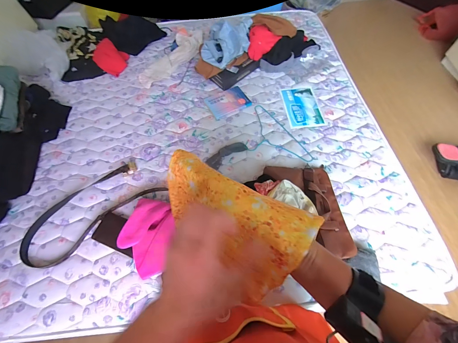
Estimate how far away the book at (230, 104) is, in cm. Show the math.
Edges: (209, 110), (246, 95)
Physical size ≈ 20.5 cm
Size in pixels = √((246 − 209)² + (110 − 95)²) = 40 px
Focal length ≈ 220 px
Distance from the camera = focal length × physical size ÷ size in pixels = 220 × 20.5 ÷ 40 = 112.8 cm
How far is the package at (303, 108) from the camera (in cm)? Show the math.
Edges: (297, 88), (308, 127)
Physical size ≈ 21.3 cm
Size in pixels = √((308 − 297)² + (127 − 88)²) = 41 px
Distance from the camera = focal length × physical size ÷ size in pixels = 220 × 21.3 ÷ 41 = 114.3 cm
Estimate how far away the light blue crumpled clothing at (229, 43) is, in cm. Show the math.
Edges: (224, 20), (224, 69)
Physical size ≈ 25.9 cm
Size in pixels = 69 − 20 = 49 px
Distance from the camera = focal length × physical size ÷ size in pixels = 220 × 25.9 ÷ 49 = 116.3 cm
